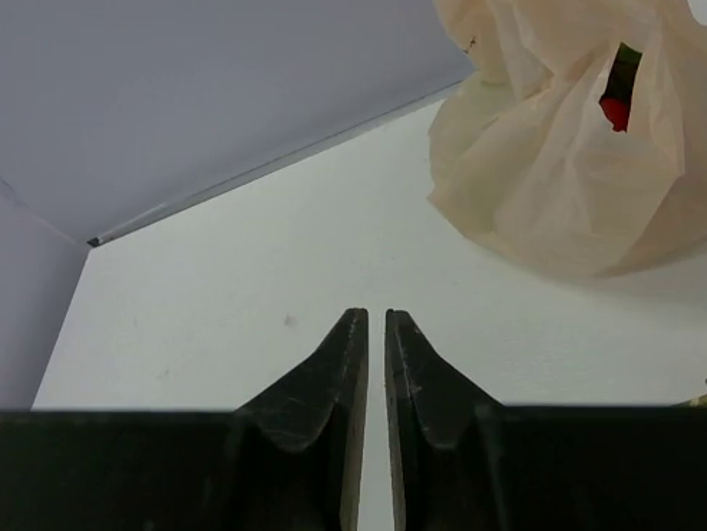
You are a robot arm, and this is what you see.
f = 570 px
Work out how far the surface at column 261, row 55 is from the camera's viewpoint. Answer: 70.4 centimetres from the camera.
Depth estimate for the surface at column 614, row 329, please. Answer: 43.2 centimetres from the camera.
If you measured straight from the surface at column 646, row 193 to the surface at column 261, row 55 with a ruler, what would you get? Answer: 52.9 centimetres
